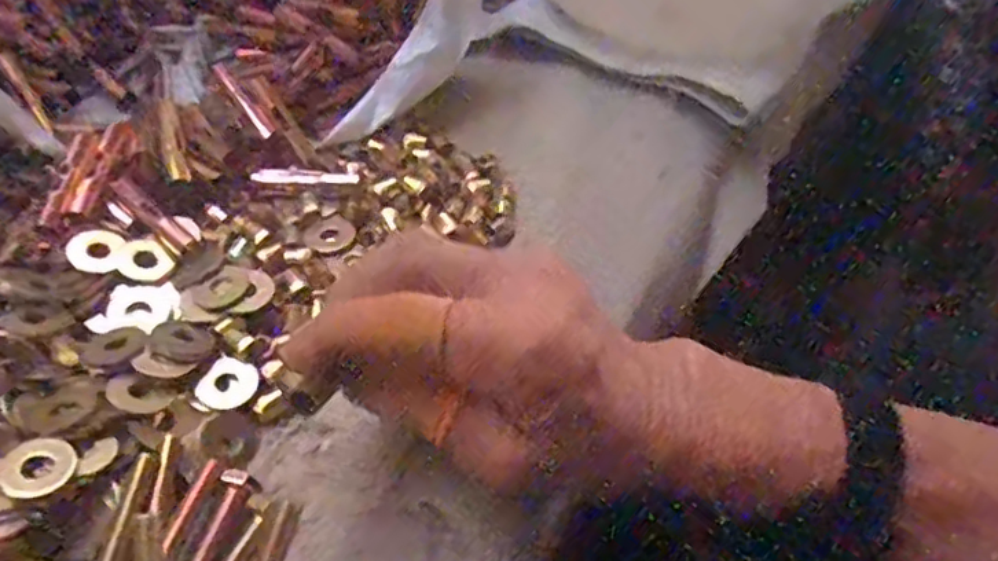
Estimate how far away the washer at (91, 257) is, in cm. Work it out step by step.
Endpoints: (65, 245), (125, 245)
Real size ≈ 2.2 cm
Size in the image = 125 - 65 = 60 px
Focal length ≈ 790 px
Depth = focal length × real size / size in the image = 790 × 2.2 / 60 = 29.0 cm
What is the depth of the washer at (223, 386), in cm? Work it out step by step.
Endpoints: (248, 363), (209, 408)
Real size ≈ 2.1 cm
Size in the image = √((248 - 209)² + (408 - 363)²) = 60 px
Depth = focal length × real size / size in the image = 790 × 2.1 / 60 = 27.6 cm
